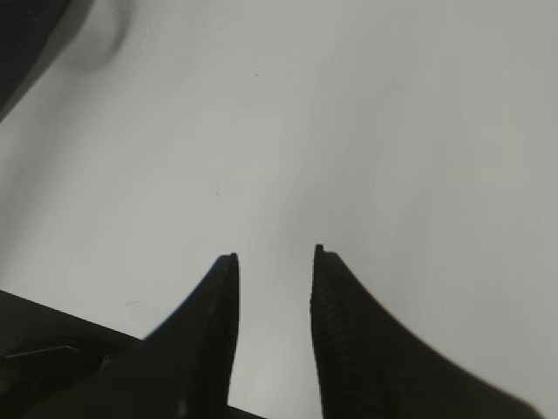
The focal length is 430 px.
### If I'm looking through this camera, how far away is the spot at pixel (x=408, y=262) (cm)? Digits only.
39

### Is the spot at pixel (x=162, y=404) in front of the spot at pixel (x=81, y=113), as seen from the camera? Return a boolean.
True

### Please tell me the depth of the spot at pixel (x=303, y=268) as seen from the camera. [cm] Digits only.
39

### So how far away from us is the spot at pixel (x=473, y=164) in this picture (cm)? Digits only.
43

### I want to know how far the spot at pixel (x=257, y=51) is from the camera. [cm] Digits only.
46

